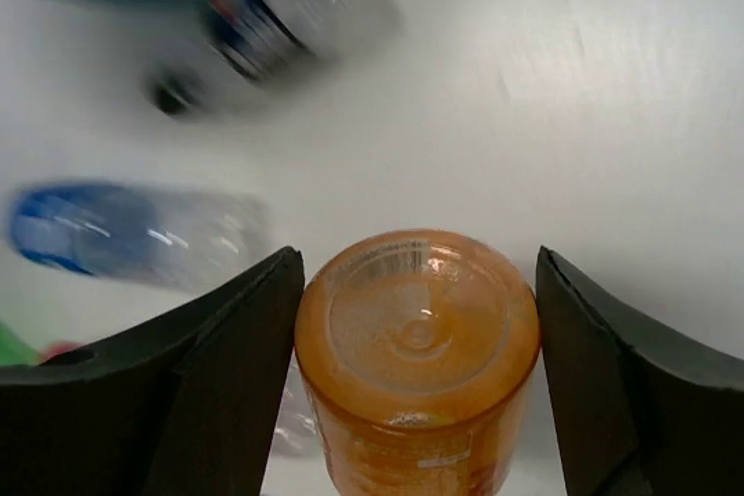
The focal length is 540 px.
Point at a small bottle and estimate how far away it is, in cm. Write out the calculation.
Position in the image: (183, 240)
Edge pixels: (9, 223), (266, 249)
Apparent size = sqrt((266 - 9)**2 + (249 - 223)**2) = 258 px
Physical size ~ 17.8 cm
Depth = focal length * physical size / apparent size = 540 * 17.8 / 258 = 37.3 cm
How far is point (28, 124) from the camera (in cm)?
44.2
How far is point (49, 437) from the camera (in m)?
0.053
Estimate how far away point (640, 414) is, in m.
0.070
